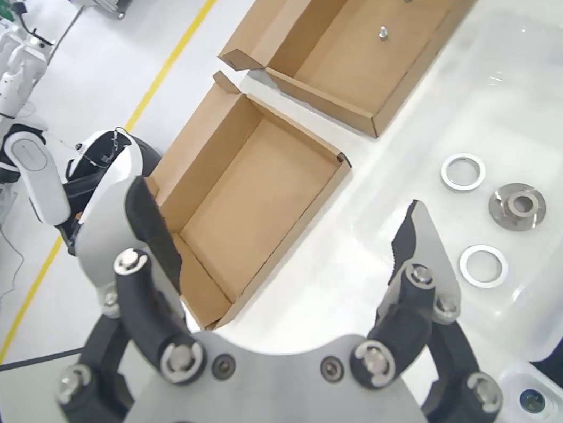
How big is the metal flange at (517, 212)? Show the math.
True size ≈ 5.7 cm
Endpoints: (517, 182), (517, 231)
Size in pixels = 231 − 182 = 49 px
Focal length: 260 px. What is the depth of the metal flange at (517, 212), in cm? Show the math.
Depth = focal length × true size / size in pixels = 260 × 5.7 / 49 = 30.2 cm
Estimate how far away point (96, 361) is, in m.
0.07
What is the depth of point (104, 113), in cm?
212.2
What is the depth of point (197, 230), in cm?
49.6
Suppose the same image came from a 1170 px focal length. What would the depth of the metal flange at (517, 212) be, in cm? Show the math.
Depth = focal length × true size / size in pixels = 1170 × 5.7 / 49 = 136.1 cm
